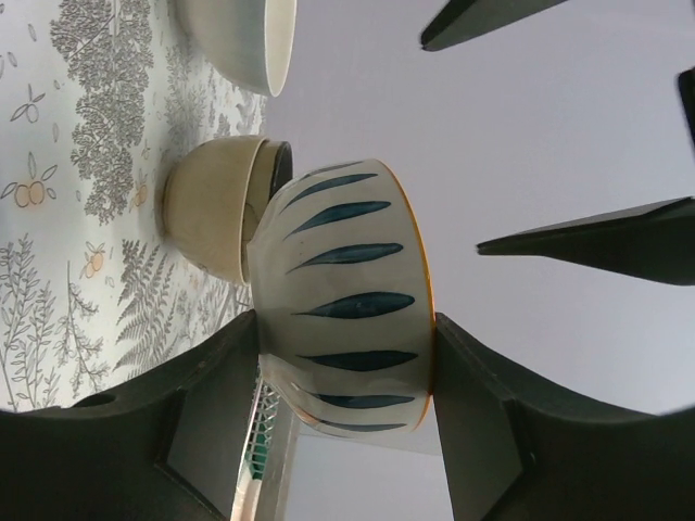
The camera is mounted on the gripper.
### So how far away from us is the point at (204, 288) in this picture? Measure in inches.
~17.2 in.

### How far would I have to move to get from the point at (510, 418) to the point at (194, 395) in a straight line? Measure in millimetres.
~56 mm.

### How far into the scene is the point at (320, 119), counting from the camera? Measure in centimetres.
~64.3 cm.

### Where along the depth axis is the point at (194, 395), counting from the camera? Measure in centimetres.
~8.0 cm.

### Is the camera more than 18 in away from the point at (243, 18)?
No.

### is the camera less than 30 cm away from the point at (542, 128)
No.

